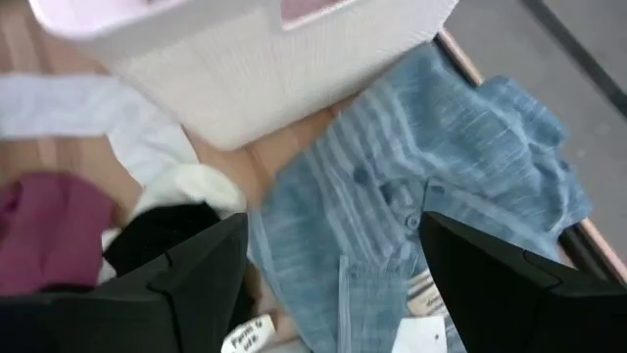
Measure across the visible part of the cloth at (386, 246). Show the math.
Actual size ≈ 30.3 cm
Endpoints: (298, 330), (538, 102)
Size in pixels = √((538 - 298)² + (330 - 102)²) = 331 px
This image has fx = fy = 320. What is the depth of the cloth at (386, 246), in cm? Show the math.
Distance = focal length · actual size / size in pixels = 320 · 30.3 / 331 = 29.3 cm
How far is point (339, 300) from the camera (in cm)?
28.5
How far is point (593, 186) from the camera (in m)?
1.275
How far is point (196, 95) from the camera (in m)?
0.221
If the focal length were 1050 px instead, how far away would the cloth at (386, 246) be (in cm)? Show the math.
Distance = focal length · actual size / size in pixels = 1050 · 30.3 / 331 = 96.1 cm
